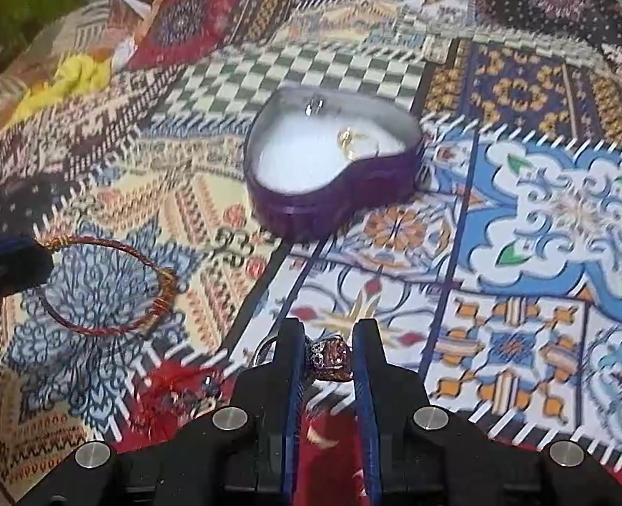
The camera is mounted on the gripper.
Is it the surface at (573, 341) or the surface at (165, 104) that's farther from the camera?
surface at (165, 104)
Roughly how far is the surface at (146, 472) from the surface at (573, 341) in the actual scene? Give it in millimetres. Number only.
165
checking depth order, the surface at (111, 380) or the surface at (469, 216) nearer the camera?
surface at (111, 380)
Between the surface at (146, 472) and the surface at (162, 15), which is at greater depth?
surface at (162, 15)
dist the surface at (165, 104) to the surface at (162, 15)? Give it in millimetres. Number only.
408
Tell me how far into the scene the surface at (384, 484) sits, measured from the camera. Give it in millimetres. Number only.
65
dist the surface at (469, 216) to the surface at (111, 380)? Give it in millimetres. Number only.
201
